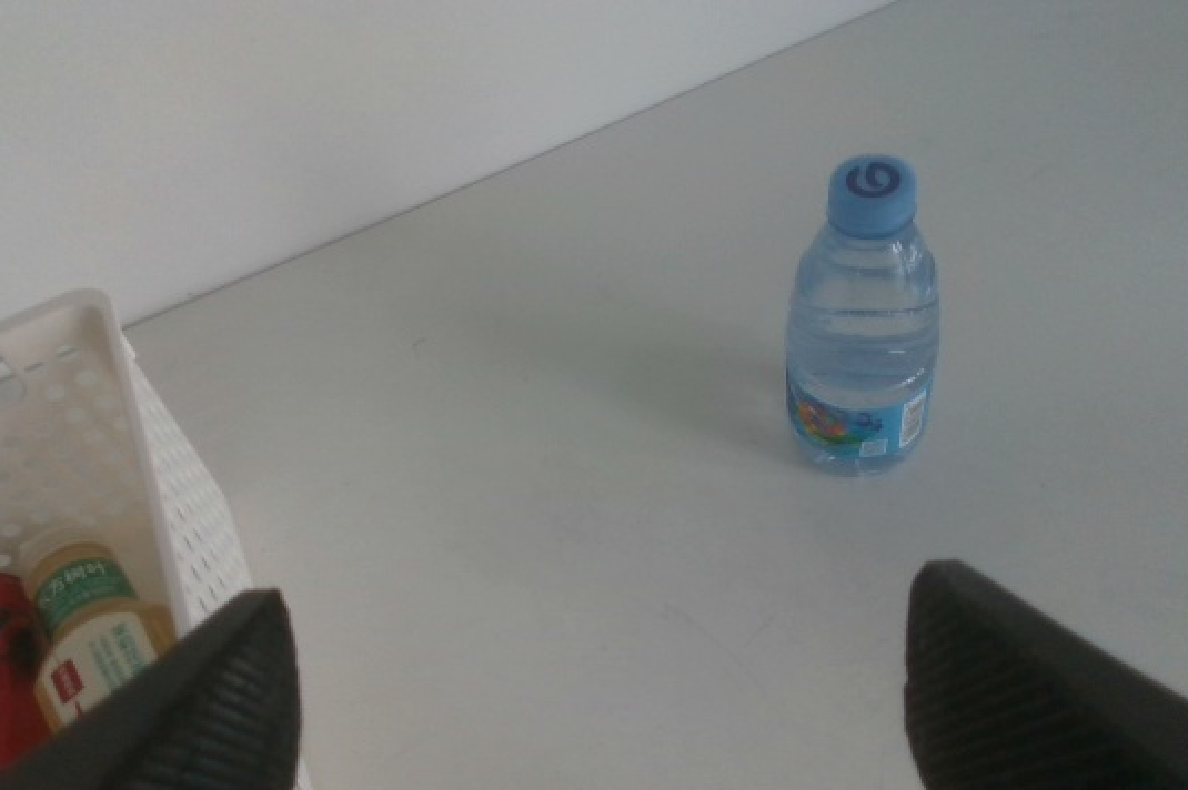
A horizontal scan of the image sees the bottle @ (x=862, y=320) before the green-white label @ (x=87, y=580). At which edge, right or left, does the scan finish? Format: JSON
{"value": "left"}
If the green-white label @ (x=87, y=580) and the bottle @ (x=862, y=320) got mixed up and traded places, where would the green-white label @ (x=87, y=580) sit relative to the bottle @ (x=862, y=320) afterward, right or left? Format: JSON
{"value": "right"}
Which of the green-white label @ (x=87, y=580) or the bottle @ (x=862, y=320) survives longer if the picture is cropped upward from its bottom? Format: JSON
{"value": "the bottle"}
